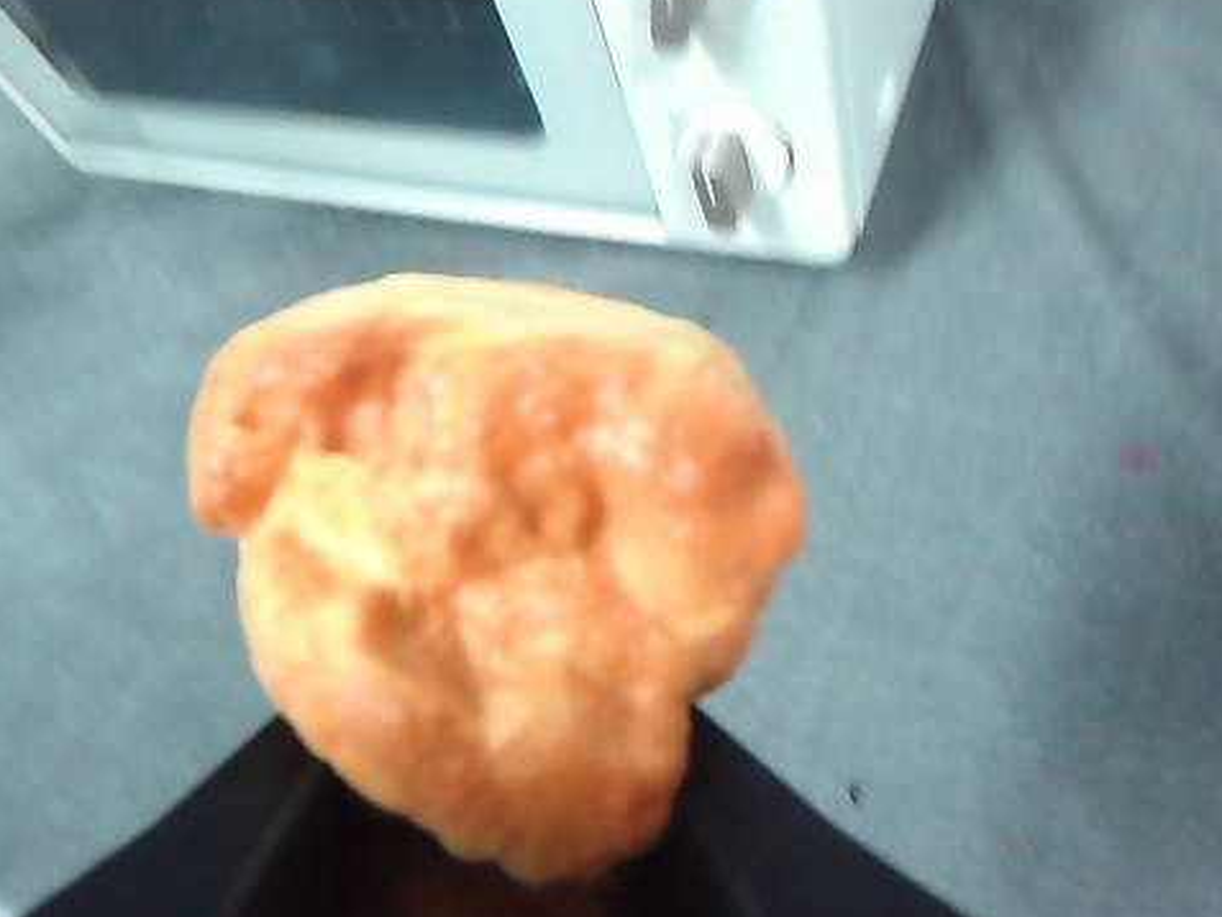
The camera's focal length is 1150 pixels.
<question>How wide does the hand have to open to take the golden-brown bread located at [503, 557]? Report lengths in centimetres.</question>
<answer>4.6 centimetres</answer>
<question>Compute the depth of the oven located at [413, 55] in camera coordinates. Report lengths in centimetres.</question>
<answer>38.6 centimetres</answer>
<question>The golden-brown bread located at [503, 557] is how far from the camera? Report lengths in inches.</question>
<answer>3.3 inches</answer>
